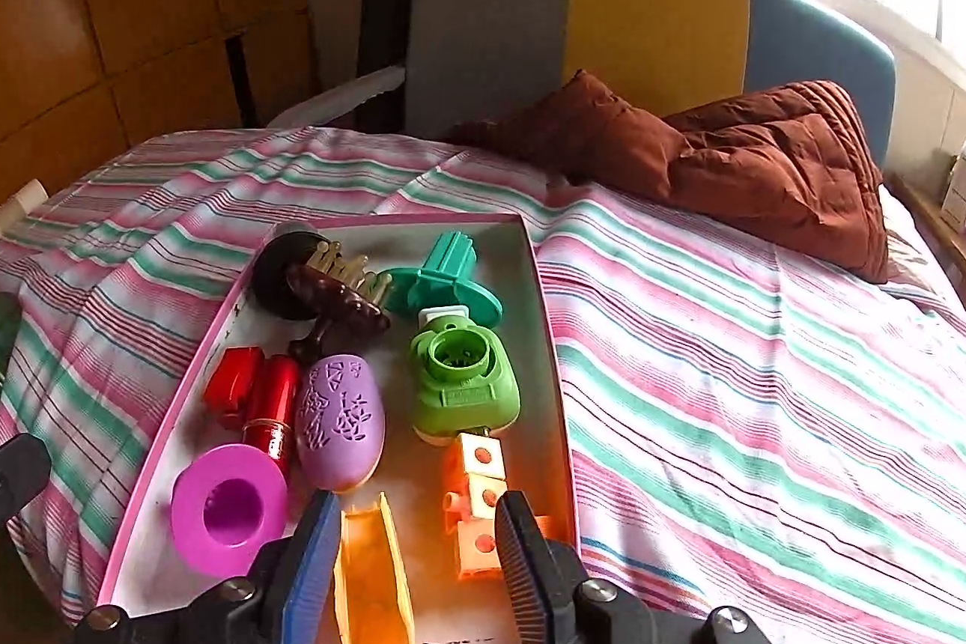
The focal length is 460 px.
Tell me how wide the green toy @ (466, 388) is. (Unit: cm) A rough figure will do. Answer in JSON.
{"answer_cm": 4}
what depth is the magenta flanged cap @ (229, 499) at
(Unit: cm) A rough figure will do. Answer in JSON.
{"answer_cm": 18}
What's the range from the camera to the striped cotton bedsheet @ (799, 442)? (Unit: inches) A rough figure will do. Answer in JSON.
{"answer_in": 8}
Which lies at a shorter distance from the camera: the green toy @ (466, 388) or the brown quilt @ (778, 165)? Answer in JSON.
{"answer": "green toy"}
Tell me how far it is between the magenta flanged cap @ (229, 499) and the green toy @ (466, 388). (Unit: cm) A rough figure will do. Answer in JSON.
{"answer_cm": 11}
